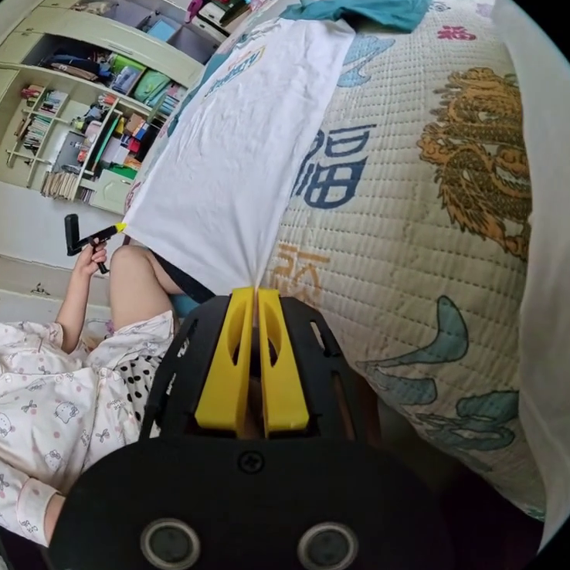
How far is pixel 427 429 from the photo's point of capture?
19.6 centimetres

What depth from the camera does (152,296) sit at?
0.951 metres

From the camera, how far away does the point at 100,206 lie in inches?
113.28

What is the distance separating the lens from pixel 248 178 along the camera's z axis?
353 millimetres

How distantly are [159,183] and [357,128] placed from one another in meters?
0.778

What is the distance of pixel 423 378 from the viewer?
18.4 cm

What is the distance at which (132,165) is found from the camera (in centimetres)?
331.1

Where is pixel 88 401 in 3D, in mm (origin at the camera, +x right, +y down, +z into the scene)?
(-440, 267, 318)

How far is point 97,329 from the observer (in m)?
1.793

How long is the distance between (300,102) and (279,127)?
0.219 feet

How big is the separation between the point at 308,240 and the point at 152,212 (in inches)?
26.96

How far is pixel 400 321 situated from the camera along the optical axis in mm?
201

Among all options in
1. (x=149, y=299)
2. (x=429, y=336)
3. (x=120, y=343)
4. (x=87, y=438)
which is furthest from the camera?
(x=149, y=299)

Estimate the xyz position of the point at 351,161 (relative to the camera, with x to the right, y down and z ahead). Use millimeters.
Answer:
(91, -162, 260)

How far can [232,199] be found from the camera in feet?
1.219

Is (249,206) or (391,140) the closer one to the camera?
(391,140)

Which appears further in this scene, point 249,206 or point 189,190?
point 189,190

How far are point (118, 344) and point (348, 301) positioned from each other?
0.886 metres

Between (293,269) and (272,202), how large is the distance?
116 mm

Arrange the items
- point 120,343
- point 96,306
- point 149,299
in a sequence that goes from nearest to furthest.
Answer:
point 120,343, point 149,299, point 96,306

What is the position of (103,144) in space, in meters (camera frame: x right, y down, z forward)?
(-3.142, -2.652, 2.555)

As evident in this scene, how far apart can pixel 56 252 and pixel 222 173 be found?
5192 millimetres

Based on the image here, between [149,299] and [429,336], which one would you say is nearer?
[429,336]
